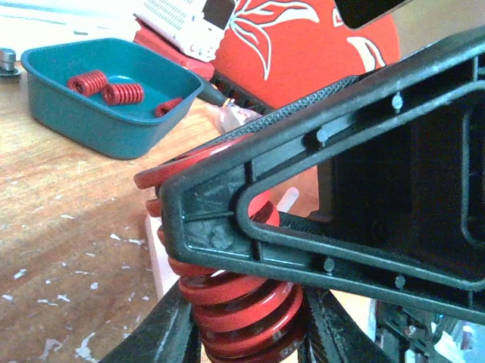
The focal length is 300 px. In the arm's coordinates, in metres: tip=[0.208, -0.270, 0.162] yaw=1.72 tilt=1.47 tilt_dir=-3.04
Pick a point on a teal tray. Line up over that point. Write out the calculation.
Teal tray: pixel (123, 131)
Going straight down, the gripper lands at: (249, 288)
Offset right in the image ≈ -0.108 m
Offset up in the image ≈ 0.234 m
Image right, in the arm's axes = (cos(yaw), sin(yaw)) = (cos(1.72), sin(1.72)) = (-0.149, 0.989)
Image up, in the arm's axes = (-sin(yaw), cos(yaw)) = (-0.989, -0.149)
Move = offset right · image right + offset up · image up = -0.108 · (-0.149, 0.989) + 0.234 · (-0.989, -0.149) = (-0.215, -0.142) m
Target = tip + move = (0.208, -0.270) + (-0.215, -0.142) = (-0.007, -0.412) m
Length of the move = √((-0.215)² + (-0.142)²) = 0.258 m
Already lined up (within 0.02 m)? 0.258 ≥ 0.02, so no
